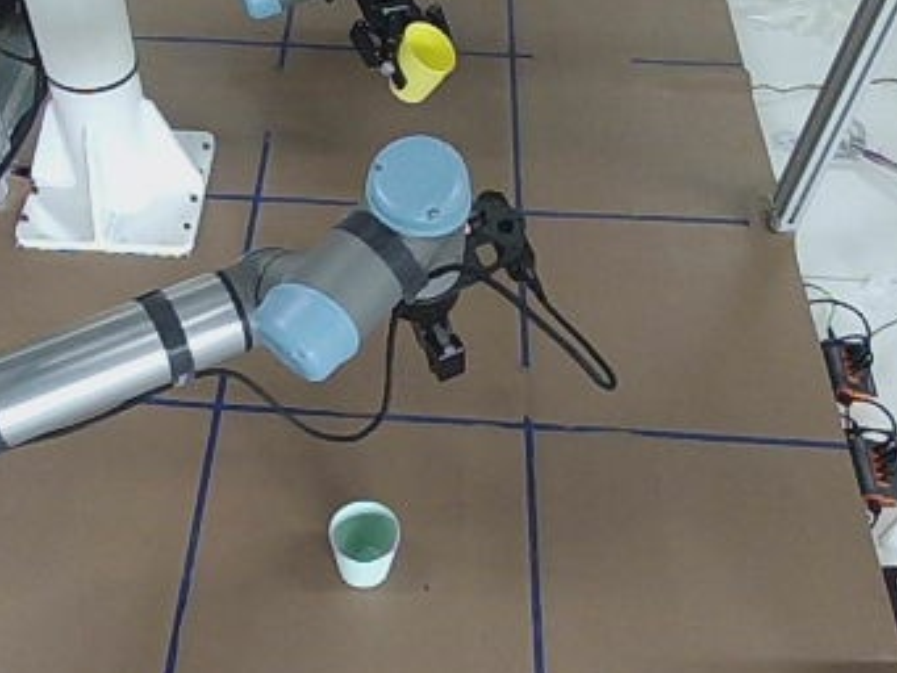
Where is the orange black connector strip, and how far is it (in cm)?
(879, 458), 128.4 cm
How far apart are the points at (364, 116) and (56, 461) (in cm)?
78.8
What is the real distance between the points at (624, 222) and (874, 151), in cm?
59.9
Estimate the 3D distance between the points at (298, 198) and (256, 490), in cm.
52.3
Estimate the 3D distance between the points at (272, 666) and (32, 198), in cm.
82.9
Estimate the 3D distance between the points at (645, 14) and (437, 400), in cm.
99.6
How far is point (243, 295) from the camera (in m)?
0.814
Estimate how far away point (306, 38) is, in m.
1.720
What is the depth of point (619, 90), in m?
1.636
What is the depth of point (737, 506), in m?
1.167
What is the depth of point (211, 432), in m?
1.232
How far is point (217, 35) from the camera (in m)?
1.720
